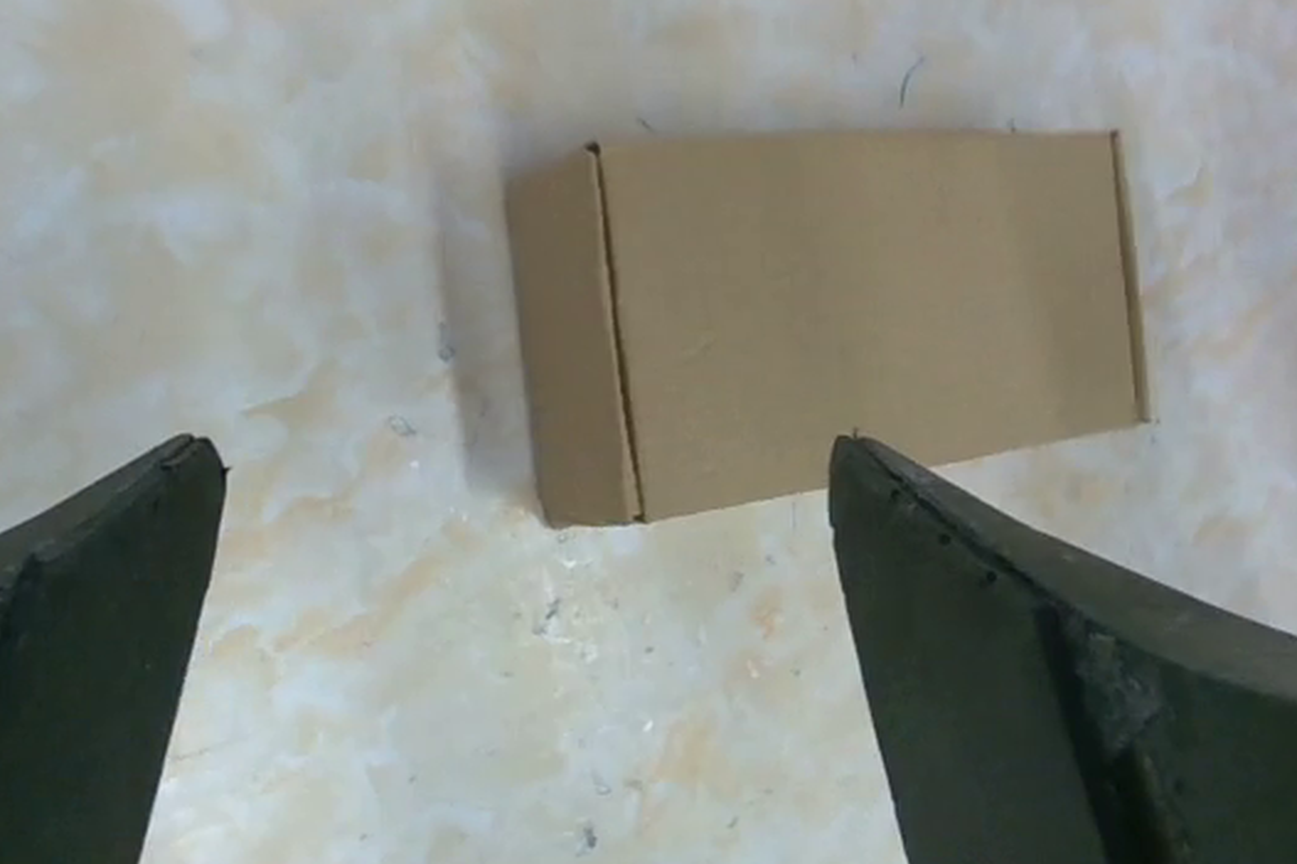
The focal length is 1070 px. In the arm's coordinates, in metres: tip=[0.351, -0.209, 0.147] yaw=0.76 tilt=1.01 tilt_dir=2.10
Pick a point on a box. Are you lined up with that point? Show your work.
Box: at (806, 289)
Going straight down, the gripper lands at: (343, 448)
Gap right in the image ≈ 0.107 m
Gap up in the image ≈ 0.039 m
Image right, in the arm's axes = (cos(yaw), sin(yaw)) = (cos(0.76), sin(0.76)) = (0.725, 0.689)
Image up, in the arm's axes = (-sin(yaw), cos(yaw)) = (-0.689, 0.725)
Move = gap right × image right + gap up × image up = 0.107 × (0.725, 0.689) + 0.039 × (-0.689, 0.725) = (0.051, 0.102) m
Target = tip + move = (0.351, -0.209) + (0.051, 0.102) = (0.402, -0.107) m
Distance to move = √(0.051² + 0.102²) = 0.114 m
Lined up (within 0.02 m)? 0.114 ≥ 0.02, so no
